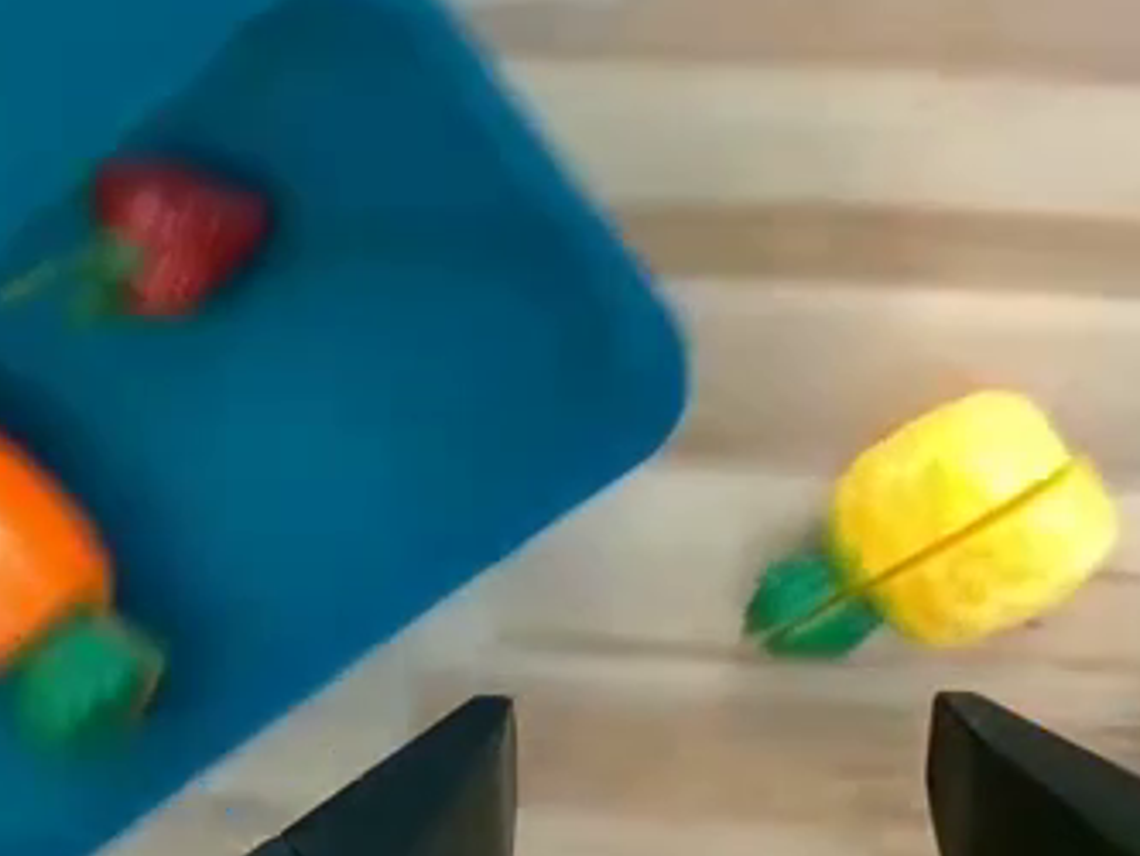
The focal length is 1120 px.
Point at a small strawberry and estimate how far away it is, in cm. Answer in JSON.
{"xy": [179, 220], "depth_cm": 22.0}
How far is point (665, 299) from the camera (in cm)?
24.7
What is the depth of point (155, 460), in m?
0.262
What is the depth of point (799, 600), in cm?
24.2
